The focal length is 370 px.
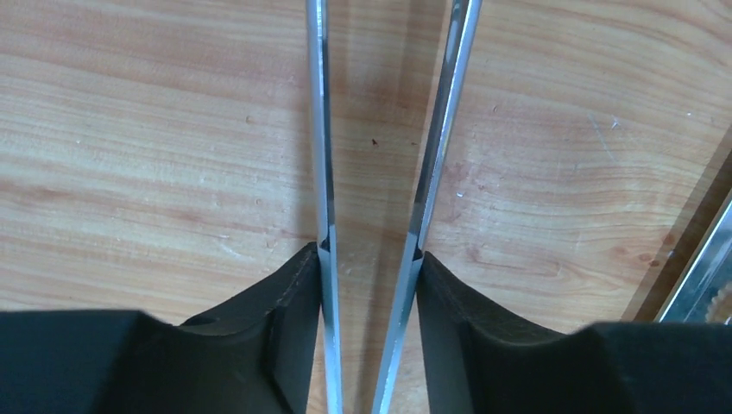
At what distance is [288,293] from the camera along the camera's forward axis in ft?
0.31

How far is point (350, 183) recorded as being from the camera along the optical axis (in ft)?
0.46

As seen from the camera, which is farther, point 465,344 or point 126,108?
point 126,108

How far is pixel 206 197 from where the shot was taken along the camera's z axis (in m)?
0.14

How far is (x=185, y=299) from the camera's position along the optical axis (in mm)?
161

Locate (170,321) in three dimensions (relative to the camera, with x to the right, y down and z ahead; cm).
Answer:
(-9.1, 5.0, 16.6)

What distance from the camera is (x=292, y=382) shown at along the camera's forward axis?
0.08 metres

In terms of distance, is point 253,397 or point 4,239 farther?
point 4,239

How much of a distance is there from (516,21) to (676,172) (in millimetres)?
84

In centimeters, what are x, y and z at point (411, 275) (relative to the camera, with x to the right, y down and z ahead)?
(1.5, 2.5, 14.6)

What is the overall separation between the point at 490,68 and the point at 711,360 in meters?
0.11

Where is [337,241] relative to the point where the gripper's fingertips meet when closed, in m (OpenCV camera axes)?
(-0.014, -0.006, 0.001)

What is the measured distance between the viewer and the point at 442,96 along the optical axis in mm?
128

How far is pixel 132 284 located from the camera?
0.520 feet

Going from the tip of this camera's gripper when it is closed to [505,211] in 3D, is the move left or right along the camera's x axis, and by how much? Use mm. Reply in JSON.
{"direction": "right", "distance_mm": 52}

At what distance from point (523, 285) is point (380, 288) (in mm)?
61

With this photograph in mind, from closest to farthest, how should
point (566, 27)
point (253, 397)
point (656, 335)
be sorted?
point (656, 335) < point (253, 397) < point (566, 27)

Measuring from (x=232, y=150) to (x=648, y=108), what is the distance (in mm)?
149

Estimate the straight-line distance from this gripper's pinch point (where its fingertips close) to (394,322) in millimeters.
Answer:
33

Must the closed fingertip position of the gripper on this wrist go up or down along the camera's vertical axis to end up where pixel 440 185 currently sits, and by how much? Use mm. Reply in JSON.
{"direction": "up", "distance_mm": 28}

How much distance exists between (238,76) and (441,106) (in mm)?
70

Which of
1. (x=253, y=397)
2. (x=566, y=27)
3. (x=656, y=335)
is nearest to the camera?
(x=656, y=335)

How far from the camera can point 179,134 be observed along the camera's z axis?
0.13m

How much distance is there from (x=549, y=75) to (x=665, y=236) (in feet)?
0.28

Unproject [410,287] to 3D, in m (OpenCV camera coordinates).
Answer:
(0.015, 0.031, 0.148)

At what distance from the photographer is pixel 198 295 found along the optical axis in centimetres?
16.0

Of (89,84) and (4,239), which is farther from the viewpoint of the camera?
(4,239)
